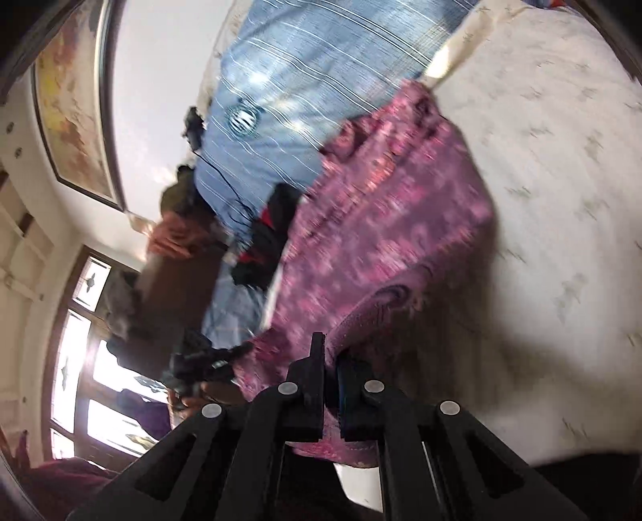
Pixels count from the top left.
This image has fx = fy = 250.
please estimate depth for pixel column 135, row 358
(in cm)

About 71.7 cm.

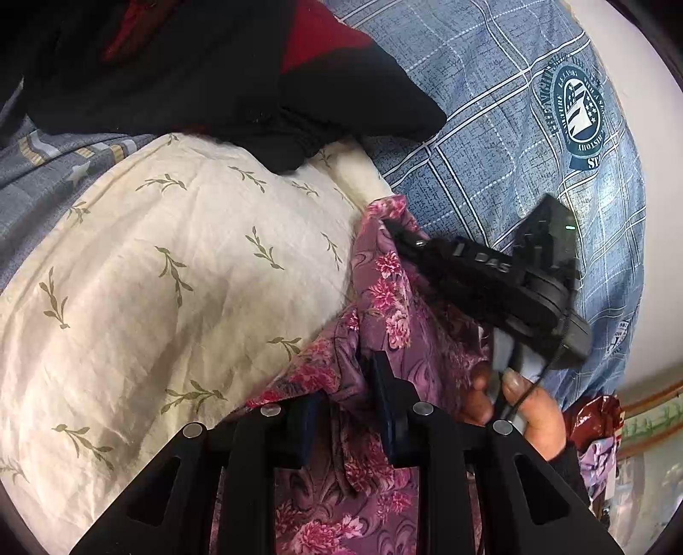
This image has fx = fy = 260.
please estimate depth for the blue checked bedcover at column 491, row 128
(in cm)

About 23.1 cm.

